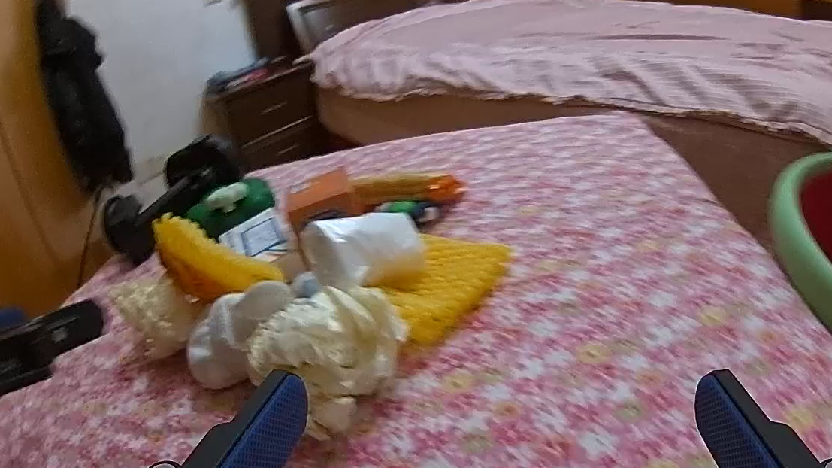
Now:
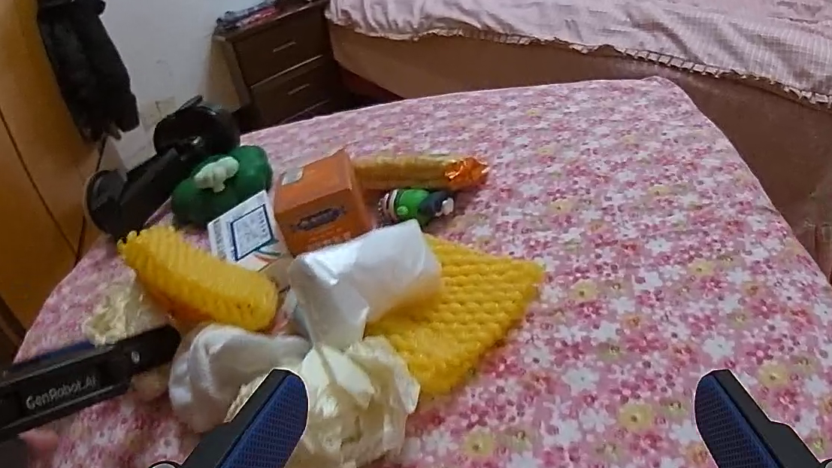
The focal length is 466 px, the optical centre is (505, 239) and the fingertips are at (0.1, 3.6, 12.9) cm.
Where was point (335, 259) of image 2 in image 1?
[340, 225]
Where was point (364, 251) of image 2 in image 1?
[362, 224]
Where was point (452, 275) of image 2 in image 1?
[433, 258]
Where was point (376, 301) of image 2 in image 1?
[372, 263]
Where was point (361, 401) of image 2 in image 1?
[360, 324]
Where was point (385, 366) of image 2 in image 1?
[381, 303]
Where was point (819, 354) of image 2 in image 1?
[755, 300]
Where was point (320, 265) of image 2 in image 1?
[328, 228]
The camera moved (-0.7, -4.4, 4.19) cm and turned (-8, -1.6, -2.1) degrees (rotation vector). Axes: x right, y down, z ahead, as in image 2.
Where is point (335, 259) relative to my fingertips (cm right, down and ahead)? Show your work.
Same point in image 1: (340, 225)
Lens distortion: small
With the camera's turn undone = (340, 225) rotated by (8, 1.6, 2.1) degrees = (354, 154)
Shift in y = 154 - 259 = -105 px
Pixels from centre = 154 - 239 = -85 px
Depth = (focal length · move down - pixels from centre · move ahead) / shift = (466 · (-4.4) - (-85) · 4.19) / (-105) = (-2050.4 - (-356.15)) / (-105) = -1694.25 / (-105) = 16.1 cm
Right of the camera ≈ -6.2 cm
Down from the camera ≈ 0.7 cm
From the fingertips = (right, down, depth) - fingertips = (-6.2, 0.7, 16.1) - (0.1, 3.6, 12.9) = (-6.3, -2.9, 3.2) cm
Between the fingers? no
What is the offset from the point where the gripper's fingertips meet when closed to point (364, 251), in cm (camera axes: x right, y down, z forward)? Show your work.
Same point in image 1: (362, 224)
Lens distortion: small
With the camera's turn undone = (362, 224) rotated by (8, 1.6, 2.1) degrees = (376, 153)
Shift in y = 153 - 251 = -98 px
Pixels from centre = 153 - 239 = -86 px
Depth = (focal length · move down - pixels from centre · move ahead) / shift = (466 · (-4.4) - (-86) · 4.19) / (-98) = (-2050.4 - (-360.34)) / (-98) = -1690.06 / (-98) = 17.2 cm
Right of the camera ≈ -5.4 cm
Down from the camera ≈ 0.5 cm
From the fingertips = (right, down, depth) - fingertips = (-5.4, 0.5, 17.2) - (0.1, 3.6, 12.9) = (-5.5, -3.1, 4.3) cm
Between the fingers? no
